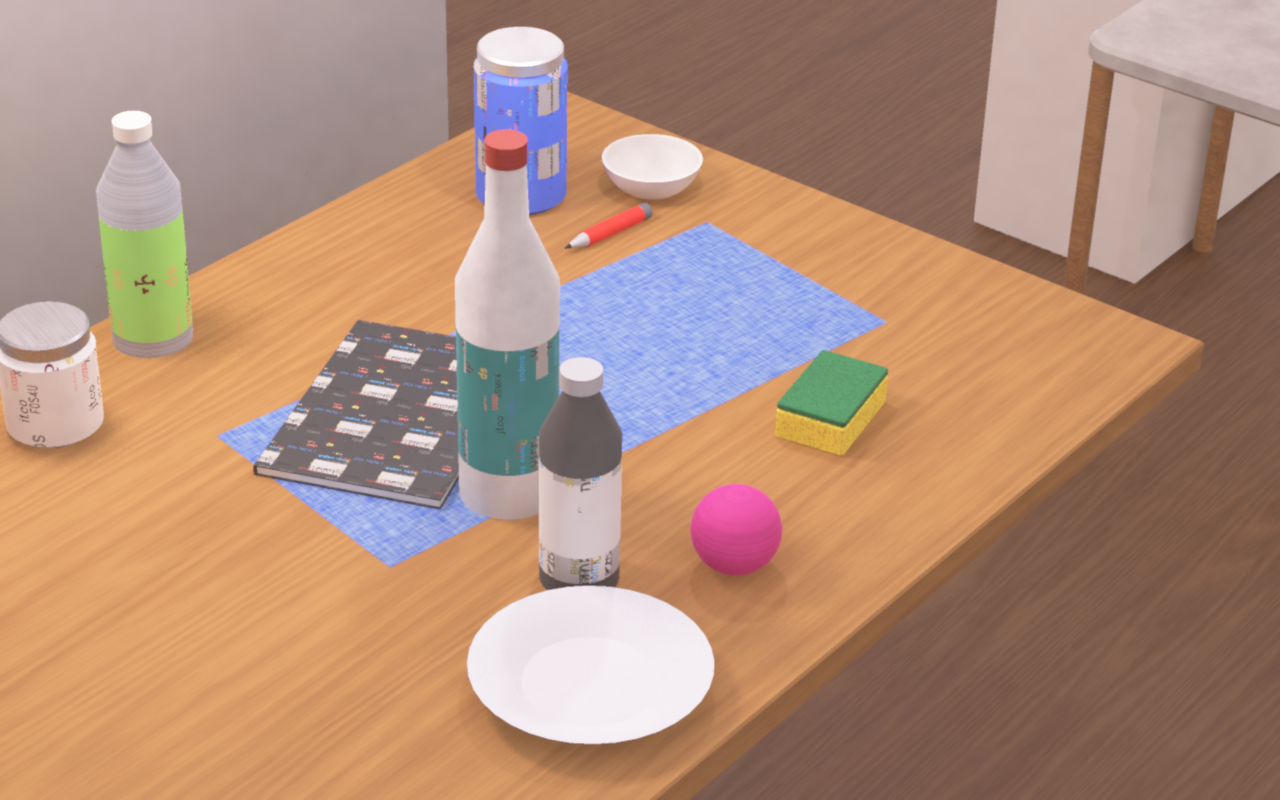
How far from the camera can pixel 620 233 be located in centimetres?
229.3

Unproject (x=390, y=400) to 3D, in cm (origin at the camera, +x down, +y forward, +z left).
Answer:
(0.0, 204.5, 19.9)

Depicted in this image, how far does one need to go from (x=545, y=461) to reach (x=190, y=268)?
2.489ft

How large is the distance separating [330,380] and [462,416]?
205mm

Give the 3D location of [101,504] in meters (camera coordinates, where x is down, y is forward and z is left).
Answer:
(0.079, 1.936, 0.406)

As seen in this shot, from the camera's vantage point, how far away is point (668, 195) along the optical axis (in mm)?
2331

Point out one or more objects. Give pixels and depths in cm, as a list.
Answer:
- bottle [505,342]: 184.3 cm
- sponge [831,402]: 201.3 cm

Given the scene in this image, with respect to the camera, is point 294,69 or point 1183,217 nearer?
point 294,69

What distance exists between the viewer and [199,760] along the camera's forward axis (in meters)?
1.700

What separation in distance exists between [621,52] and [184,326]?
2096 millimetres

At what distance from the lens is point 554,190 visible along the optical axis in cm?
231.1

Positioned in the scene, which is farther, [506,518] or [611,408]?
[611,408]

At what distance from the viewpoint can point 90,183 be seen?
90.53 inches

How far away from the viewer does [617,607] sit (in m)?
1.821

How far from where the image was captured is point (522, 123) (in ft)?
7.407

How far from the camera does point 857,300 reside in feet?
7.237

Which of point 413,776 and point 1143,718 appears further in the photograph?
point 1143,718

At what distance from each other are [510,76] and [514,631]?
2.049 feet
